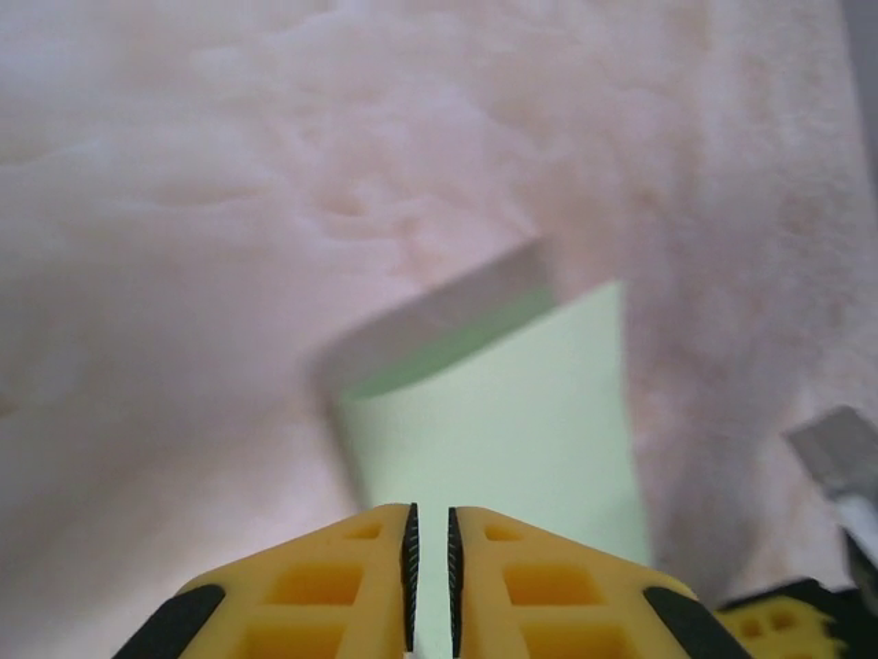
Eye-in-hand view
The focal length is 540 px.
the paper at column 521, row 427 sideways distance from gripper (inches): right 1.1
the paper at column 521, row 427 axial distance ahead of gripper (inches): 2.9
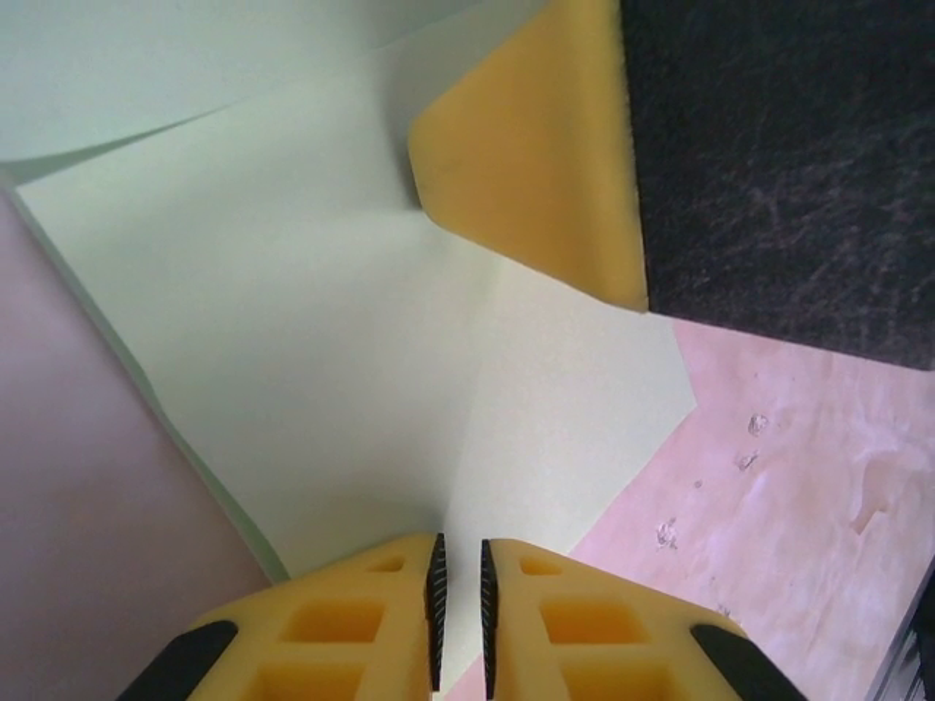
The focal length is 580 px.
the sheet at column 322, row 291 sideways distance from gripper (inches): left 0.8
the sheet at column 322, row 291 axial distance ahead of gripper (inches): 0.3
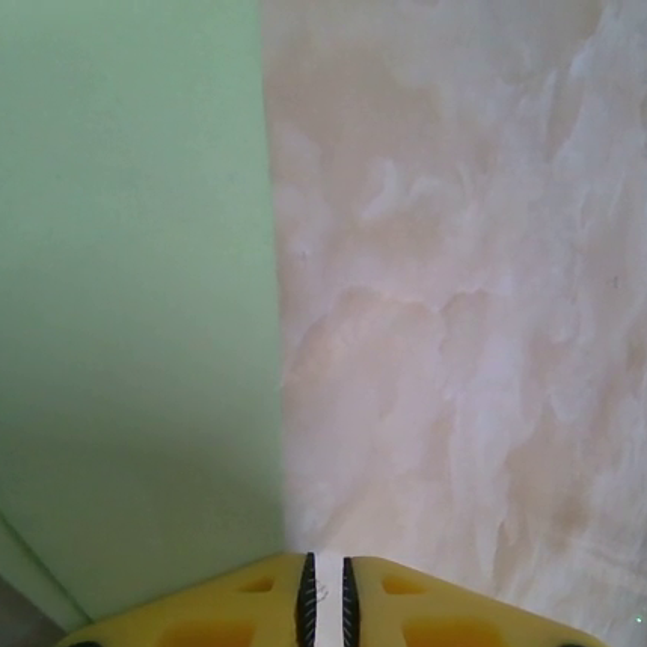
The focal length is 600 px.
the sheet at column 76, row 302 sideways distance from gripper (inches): left 1.1
